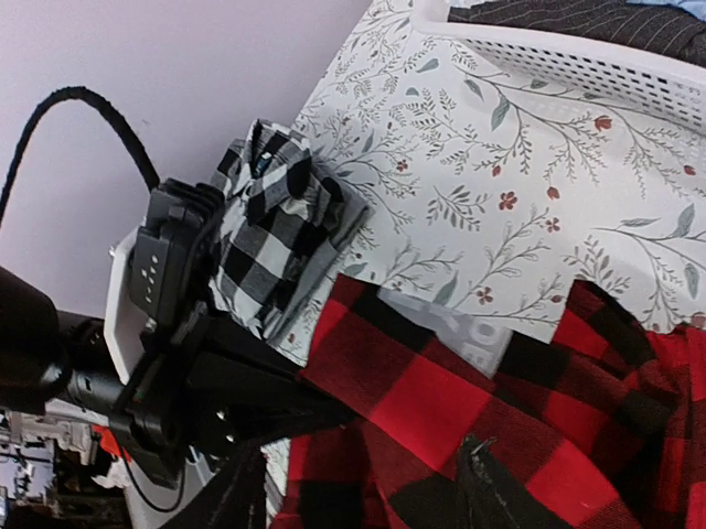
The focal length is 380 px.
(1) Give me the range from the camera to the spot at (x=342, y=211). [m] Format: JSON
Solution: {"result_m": 0.387}
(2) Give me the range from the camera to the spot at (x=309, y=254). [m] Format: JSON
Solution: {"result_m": 0.397}
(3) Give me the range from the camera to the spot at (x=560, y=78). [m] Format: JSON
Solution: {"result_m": 0.243}
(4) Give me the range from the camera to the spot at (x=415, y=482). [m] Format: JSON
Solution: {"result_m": 0.146}
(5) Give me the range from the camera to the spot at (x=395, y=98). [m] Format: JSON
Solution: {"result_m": 0.410}
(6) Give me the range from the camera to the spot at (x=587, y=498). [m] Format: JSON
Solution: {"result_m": 0.115}
